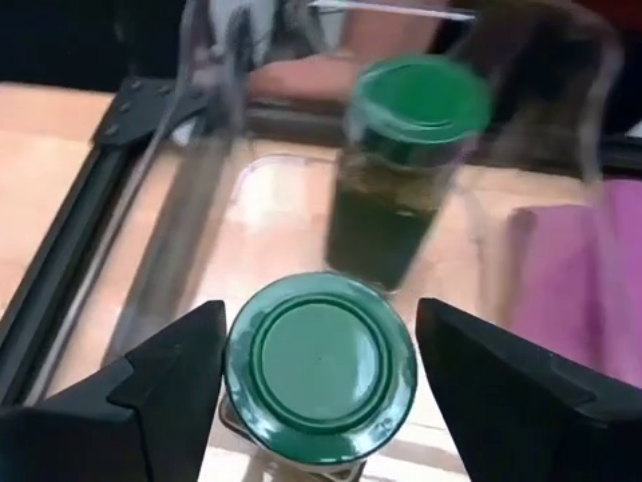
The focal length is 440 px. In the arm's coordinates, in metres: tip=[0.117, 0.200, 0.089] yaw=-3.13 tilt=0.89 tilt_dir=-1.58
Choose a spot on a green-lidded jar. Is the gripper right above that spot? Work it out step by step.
Green-lidded jar: pixel (321, 364)
Spot straight below the gripper: (315, 320)
Error right in the picture ≈ -0.001 m
Error up in the picture ≈ -0.015 m
Picture right, in the arm's axes = (cos(yaw), sin(yaw)) = (cos(-3.13), sin(-3.13)) = (-1.000, -0.012)
Picture up, in the arm's axes = (-sin(yaw), cos(yaw)) = (0.012, -1.000)
Move = error right × picture right + error up × picture up = -0.001 × (-1.000, -0.012) + (-0.015) × (0.012, -1.000) = (0.001, 0.015) m
Goal = tip + move = (0.117, 0.200) + (0.001, 0.015) = (0.118, 0.215) m
Length of the move = √(0.001² + 0.015²) = 0.015 m
Lined up (within 0.02 m)? 0.015 < 0.02, so yes
